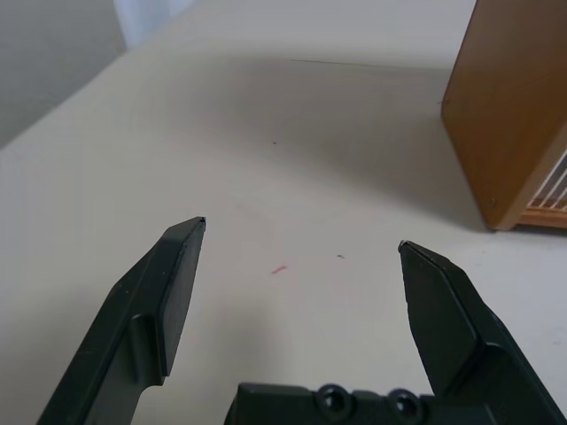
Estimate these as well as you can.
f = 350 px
Which has the larger depth value, point 434,325 or point 384,206?
Answer:
Point 384,206
Which has the larger depth value, point 134,267 or point 445,231?
Answer:
Point 445,231
Which has the larger depth value, point 485,192 or point 484,317?
Answer:
Point 485,192
is the camera less than 0.4 metres away from point 312,165
True or false?
Answer:
True
Now find how far point 484,317 is from point 485,192. Roughly is fine.
Answer:
0.16 metres
